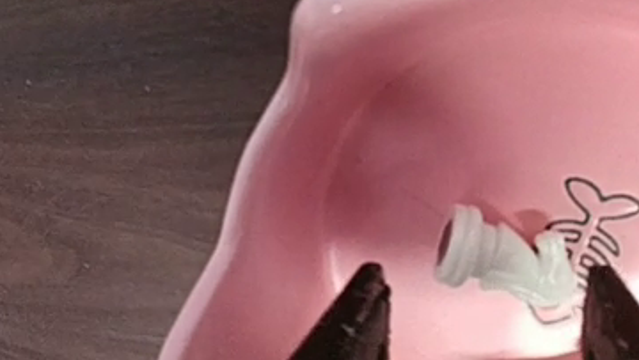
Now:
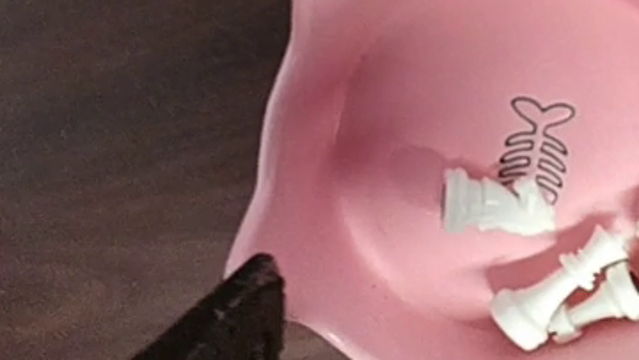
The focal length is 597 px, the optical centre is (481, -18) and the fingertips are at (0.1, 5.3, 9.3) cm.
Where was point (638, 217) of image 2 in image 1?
out of view
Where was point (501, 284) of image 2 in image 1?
out of view
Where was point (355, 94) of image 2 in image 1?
[366, 128]
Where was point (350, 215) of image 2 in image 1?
[338, 267]
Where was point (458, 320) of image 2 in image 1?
out of view
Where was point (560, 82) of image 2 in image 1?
[629, 168]
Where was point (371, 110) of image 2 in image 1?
[383, 150]
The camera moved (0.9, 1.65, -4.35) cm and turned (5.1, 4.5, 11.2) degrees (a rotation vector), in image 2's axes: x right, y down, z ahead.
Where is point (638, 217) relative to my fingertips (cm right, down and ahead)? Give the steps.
Match in image 1: out of view, so can't triangulate
Estimated depth ≈ 15.6 cm
Right of the camera ≈ 4.4 cm
Down from the camera ≈ 6.6 cm
Offset = (right, down, depth) − fingertips = (4.4, 6.6, 15.6) − (0.1, 5.3, 9.3) = (4.3, 1.3, 6.3) cm
Is that point where the fingertips would close? no
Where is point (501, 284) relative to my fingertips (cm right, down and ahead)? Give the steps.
Match in image 1: out of view, so can't triangulate
Estimated depth ≈ 15.6 cm
Right of the camera ≈ 0.6 cm
Down from the camera ≈ 8.6 cm
Offset = (right, down, depth) − fingertips = (0.6, 8.6, 15.6) − (0.1, 5.3, 9.3) = (0.5, 3.3, 6.3) cm
Is that point where the fingertips would close? no
